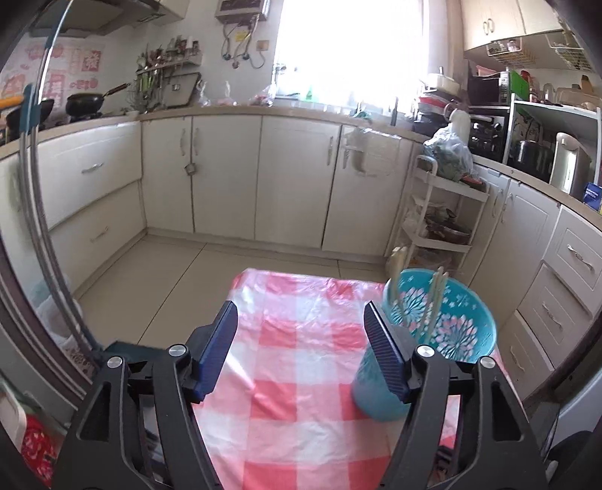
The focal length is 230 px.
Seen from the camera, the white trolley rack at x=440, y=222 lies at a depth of 38 in.
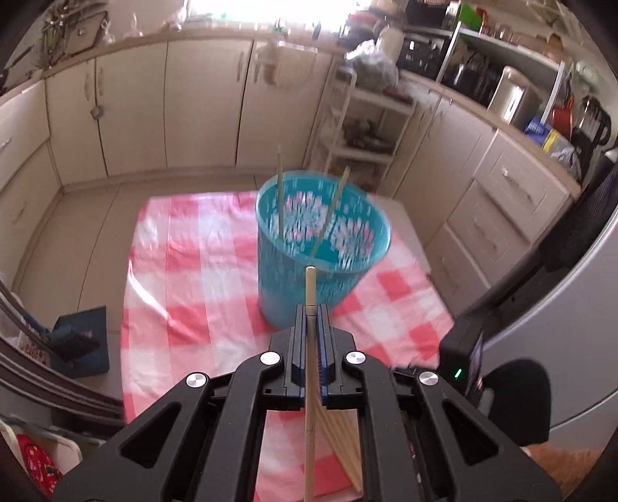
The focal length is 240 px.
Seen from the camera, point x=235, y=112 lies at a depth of 37 in.
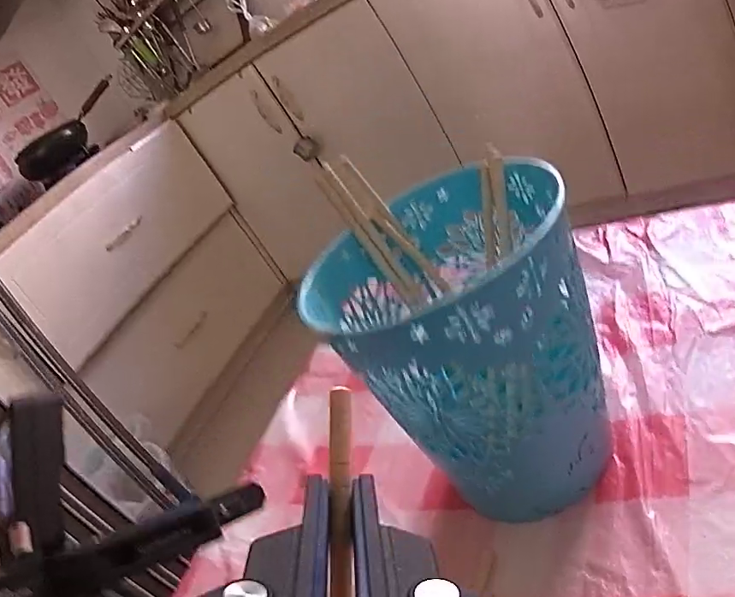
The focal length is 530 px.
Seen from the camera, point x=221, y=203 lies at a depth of 62 in.
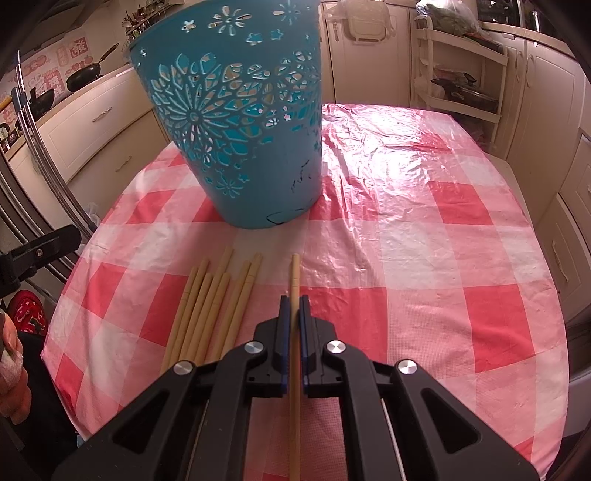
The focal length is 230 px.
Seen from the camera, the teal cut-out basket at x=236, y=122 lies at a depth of 4 in.
